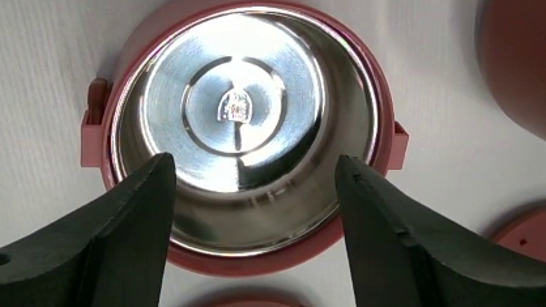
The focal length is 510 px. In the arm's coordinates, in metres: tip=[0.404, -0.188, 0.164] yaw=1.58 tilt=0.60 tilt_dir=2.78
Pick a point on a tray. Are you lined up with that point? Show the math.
Tray: at (239, 260)
Going straight down, the gripper lands at: (198, 58)
Offset right in the image: about 0.013 m
Offset up in the image: about -0.099 m
Image right, in the arm's axes = (cos(yaw), sin(yaw)) = (cos(1.58), sin(1.58)) = (-0.009, 1.000)
Image up, in the arm's axes = (-sin(yaw), cos(yaw)) = (-1.000, -0.009)
Move = offset right * image right + offset up * image up = 0.013 * (-0.009, 1.000) + (-0.099) * (-1.000, -0.009) = (0.099, 0.014) m
New position = tip + move = (0.404, -0.188) + (0.099, 0.014) = (0.503, -0.174) m
Distance to move = sqrt(0.099^2 + 0.014^2) = 0.100 m
Lined up (within 0.02 m)? 0.100 >= 0.02, so no
